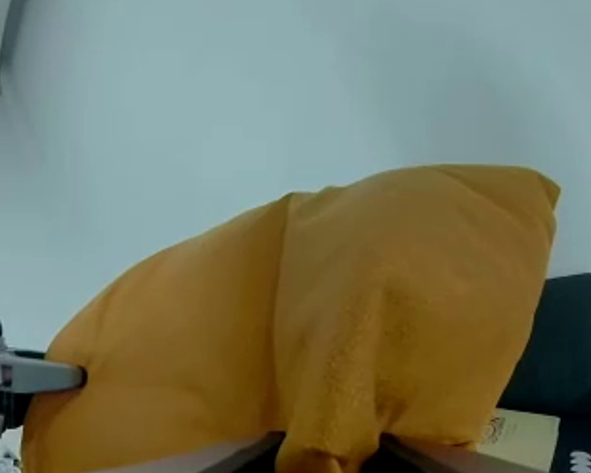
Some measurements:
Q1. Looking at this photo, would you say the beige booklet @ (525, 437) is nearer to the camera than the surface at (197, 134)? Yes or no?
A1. yes

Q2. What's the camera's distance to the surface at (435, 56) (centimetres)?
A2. 46.8

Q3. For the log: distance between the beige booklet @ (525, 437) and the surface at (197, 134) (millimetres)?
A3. 1118

